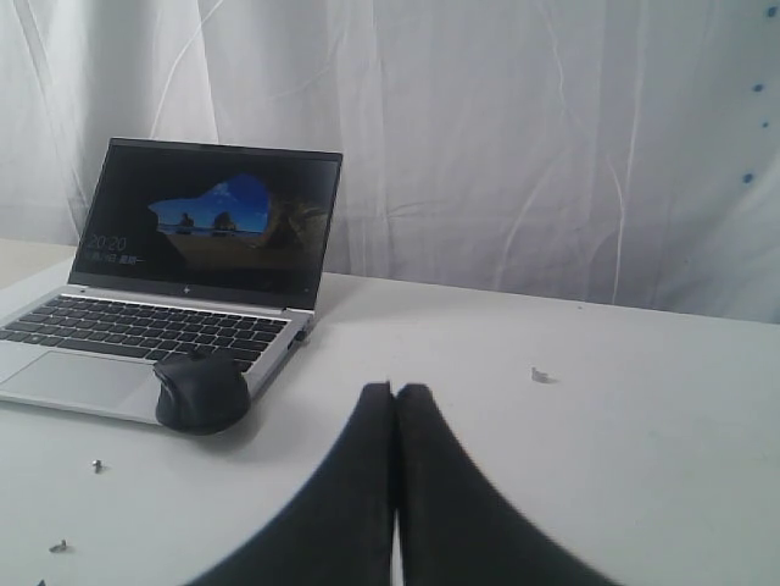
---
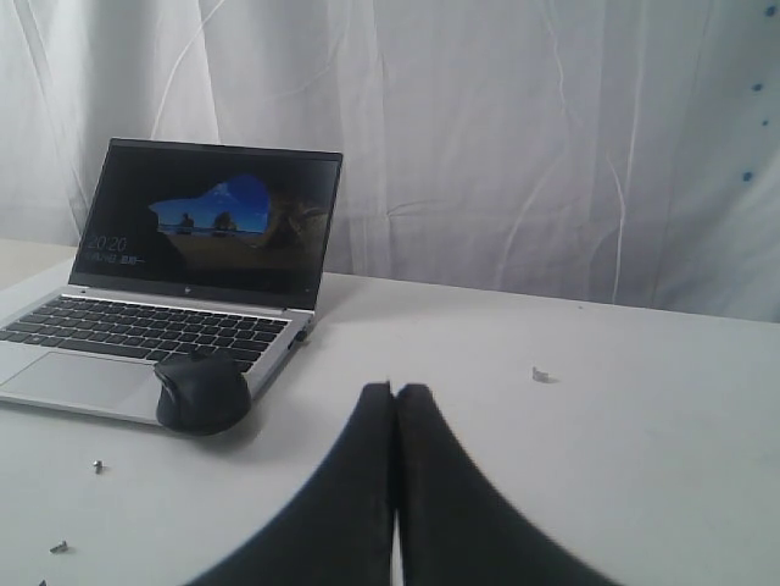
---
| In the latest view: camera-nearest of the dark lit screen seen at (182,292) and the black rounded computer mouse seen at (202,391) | black rounded computer mouse |
